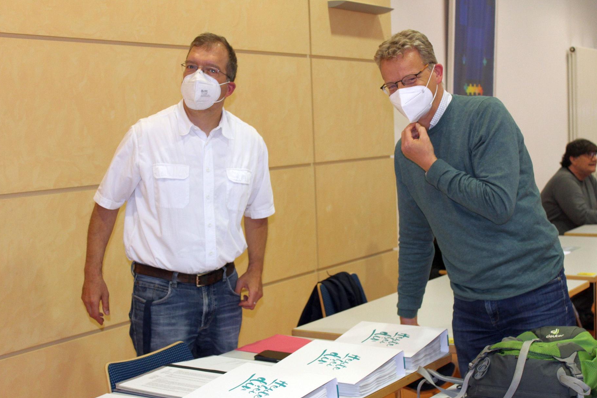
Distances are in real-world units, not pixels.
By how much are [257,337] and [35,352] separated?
130 cm

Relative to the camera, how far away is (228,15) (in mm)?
3259

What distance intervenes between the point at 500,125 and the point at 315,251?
7.50 ft

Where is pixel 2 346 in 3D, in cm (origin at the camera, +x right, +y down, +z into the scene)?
(-121, 60, 246)

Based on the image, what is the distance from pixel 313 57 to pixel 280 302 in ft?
5.07

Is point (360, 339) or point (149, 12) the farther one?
point (149, 12)

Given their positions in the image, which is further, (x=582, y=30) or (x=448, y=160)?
(x=582, y=30)

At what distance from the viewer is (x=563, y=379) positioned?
1.29 m

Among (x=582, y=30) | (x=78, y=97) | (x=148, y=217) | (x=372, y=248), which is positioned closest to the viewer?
(x=148, y=217)

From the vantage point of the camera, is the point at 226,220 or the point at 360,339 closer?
the point at 360,339

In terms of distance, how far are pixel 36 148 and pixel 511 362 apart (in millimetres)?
2066

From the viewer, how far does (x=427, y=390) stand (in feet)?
10.2

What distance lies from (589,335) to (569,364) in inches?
7.4

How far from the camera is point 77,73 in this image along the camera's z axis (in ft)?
8.74

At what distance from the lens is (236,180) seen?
2.19m

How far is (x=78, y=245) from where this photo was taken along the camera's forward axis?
106 inches

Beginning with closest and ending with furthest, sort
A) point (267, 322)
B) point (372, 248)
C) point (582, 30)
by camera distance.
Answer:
point (267, 322) → point (372, 248) → point (582, 30)

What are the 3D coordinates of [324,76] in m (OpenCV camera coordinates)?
(0.17, -0.79, 3.85)

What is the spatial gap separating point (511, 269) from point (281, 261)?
2059 millimetres

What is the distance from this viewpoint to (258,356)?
1.78 m

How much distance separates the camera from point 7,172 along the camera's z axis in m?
2.46

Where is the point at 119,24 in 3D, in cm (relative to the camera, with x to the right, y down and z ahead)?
(-83, -81, 279)

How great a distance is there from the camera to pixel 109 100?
2778 millimetres
